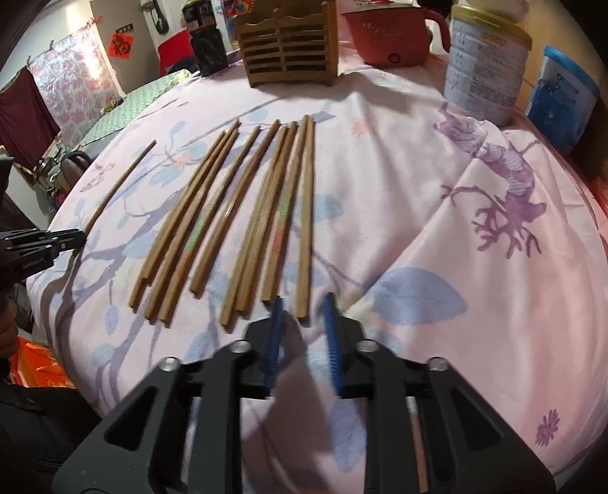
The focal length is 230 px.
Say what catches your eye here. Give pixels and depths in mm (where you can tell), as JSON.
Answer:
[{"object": "blue container", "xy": [562, 99]}, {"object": "white tin", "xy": [483, 64]}, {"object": "slatted wooden holder", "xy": [288, 45], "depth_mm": 249}, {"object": "red pot", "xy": [387, 34]}]

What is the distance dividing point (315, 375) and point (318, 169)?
0.153 m

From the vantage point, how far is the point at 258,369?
0.068 metres

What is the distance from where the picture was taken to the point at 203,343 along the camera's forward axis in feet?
0.390

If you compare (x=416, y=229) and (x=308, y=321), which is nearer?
(x=308, y=321)

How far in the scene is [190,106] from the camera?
0.322 m

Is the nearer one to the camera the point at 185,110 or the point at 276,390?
the point at 276,390

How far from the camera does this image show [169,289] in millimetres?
139

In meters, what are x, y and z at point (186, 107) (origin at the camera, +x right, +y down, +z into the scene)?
(-0.209, -0.238, 0.322)

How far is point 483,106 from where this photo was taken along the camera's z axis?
0.215 m

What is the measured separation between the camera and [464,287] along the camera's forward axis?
12.2 cm

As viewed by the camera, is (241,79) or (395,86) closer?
(395,86)

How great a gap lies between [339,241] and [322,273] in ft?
0.082

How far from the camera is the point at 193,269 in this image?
0.487ft

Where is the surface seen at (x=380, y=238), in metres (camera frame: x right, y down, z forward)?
(0.049, -0.003, 0.147)

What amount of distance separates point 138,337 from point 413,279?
0.184 m

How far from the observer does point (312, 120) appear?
235mm

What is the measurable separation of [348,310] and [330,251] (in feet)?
0.129
